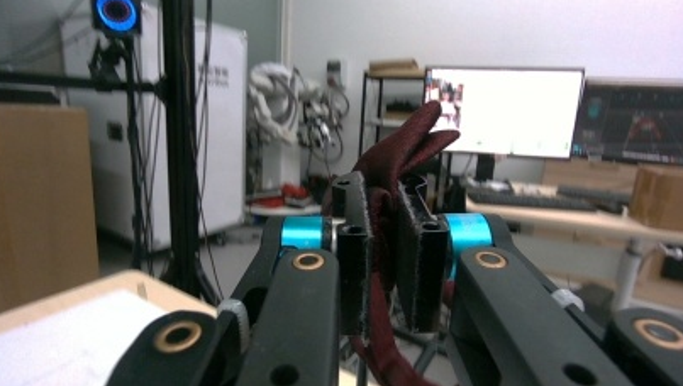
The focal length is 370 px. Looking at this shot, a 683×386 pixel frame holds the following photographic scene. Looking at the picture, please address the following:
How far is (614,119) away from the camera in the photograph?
1.421 m

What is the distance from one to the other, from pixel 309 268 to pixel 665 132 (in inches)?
69.49

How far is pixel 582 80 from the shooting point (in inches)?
55.27

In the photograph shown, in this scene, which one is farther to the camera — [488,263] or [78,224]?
[78,224]

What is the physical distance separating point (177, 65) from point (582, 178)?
2.101 meters

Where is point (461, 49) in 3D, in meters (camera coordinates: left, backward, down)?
(-0.942, -2.873, -1.124)

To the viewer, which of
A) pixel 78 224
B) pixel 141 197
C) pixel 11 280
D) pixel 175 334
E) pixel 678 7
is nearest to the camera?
pixel 175 334

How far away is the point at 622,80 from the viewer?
4.620 feet

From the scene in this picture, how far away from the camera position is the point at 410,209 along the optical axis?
3.57 inches

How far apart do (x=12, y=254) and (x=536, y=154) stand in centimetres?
222.9

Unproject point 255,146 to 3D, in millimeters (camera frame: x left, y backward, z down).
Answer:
(727, -3091, -393)

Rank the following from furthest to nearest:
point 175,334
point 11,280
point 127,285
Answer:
point 11,280
point 127,285
point 175,334

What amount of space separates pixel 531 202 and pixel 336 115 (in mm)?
2269

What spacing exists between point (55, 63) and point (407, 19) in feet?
8.238

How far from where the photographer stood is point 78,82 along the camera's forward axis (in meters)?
1.084

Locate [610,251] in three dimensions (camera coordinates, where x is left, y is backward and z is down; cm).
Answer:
(-113.9, -156.0, 24.7)

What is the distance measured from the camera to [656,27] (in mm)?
2335

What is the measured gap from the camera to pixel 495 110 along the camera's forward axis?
150.7 centimetres

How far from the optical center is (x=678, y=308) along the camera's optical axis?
1950mm

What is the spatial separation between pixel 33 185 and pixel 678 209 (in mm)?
2385

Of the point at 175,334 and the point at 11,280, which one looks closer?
the point at 175,334

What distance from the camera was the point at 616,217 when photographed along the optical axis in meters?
1.251

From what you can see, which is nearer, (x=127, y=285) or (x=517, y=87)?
(x=127, y=285)
